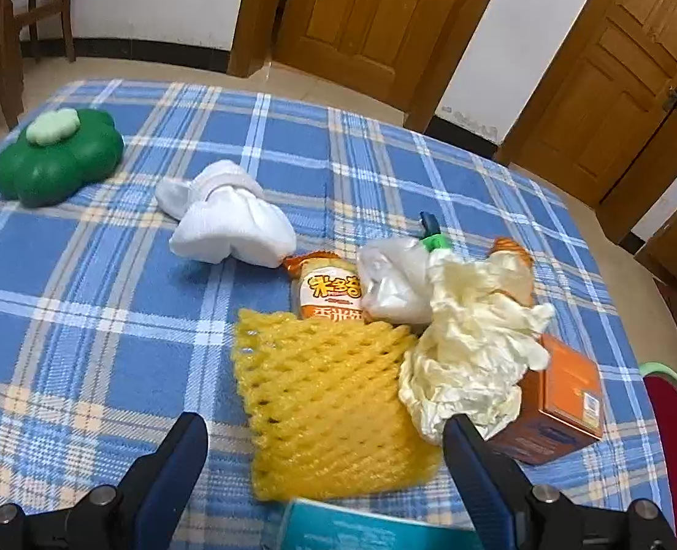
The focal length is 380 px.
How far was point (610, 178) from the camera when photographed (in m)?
1.80

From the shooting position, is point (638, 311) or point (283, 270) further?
point (638, 311)

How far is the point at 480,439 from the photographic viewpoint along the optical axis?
0.09 metres

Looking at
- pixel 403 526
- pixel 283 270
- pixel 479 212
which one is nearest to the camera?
pixel 403 526

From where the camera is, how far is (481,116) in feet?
5.12

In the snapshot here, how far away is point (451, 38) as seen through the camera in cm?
133.4

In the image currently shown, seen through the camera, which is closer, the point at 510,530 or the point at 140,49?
the point at 510,530

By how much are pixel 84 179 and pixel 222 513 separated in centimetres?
20.5

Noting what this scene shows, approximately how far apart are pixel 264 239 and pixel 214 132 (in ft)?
0.51

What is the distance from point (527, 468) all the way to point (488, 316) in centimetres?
10.7

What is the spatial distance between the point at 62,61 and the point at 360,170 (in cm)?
230.8

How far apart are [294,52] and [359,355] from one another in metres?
2.06

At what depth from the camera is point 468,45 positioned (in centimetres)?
132.4

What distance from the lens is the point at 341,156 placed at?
0.951ft

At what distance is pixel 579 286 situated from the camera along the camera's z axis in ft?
0.94

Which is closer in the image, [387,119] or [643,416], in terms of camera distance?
[643,416]

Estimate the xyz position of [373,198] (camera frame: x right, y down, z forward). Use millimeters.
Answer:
(25, -55, 264)

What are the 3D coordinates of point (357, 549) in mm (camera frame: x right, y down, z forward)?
(6, 73, 81)

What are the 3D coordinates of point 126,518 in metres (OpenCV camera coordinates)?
(-0.045, 0.050, 0.057)

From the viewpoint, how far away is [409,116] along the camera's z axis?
167.1 centimetres

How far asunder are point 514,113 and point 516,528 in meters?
1.83

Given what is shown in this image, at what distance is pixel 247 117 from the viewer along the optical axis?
29.4 centimetres

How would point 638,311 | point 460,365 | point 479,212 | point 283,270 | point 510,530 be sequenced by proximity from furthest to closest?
point 638,311, point 479,212, point 283,270, point 460,365, point 510,530
